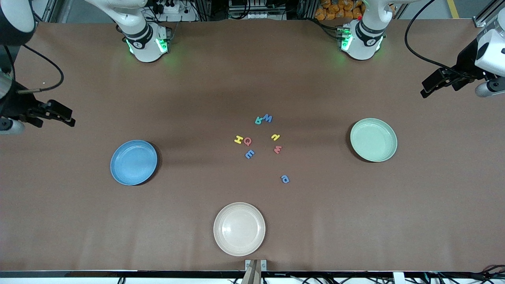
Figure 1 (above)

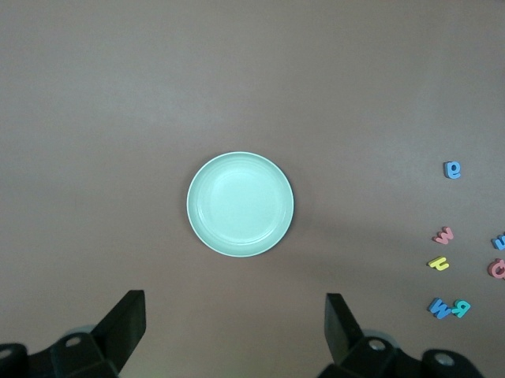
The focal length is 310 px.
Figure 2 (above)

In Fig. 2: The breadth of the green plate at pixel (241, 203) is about 20.0 cm.
